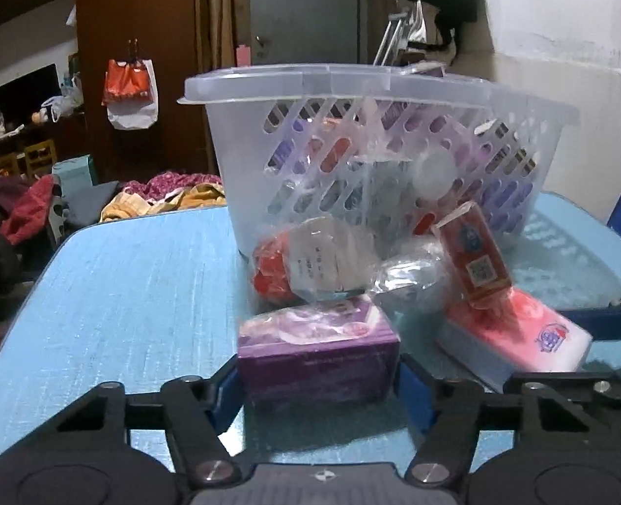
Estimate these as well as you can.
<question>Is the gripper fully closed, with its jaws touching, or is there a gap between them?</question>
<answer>There is a gap between the jaws, so it is not fully closed.</answer>
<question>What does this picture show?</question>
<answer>A robot gripper is at a purple box on a light blue table, with other small packaged items and a translucent plastic basket behind it.</answer>
<question>Is the distance from the camera to the blue table at (124, 284) greater than the distance to the spot at (412, 279)? Format: JSON</question>
<answer>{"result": true}</answer>
<question>Measure the straight-line distance from the translucent white basket at (370, 92) to the purple box at (316, 352). Give it in m. Format: JSON</question>
<answer>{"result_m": 0.138}</answer>
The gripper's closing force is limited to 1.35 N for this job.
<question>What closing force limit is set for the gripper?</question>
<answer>The closing force limit is 1.35 N.</answer>
<question>What depth does the camera see the red box at (476, 259) at, in m? Format: JSON</question>
<answer>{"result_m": 0.157}</answer>
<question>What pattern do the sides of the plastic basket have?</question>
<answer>Rows of slanted oval holes</answer>
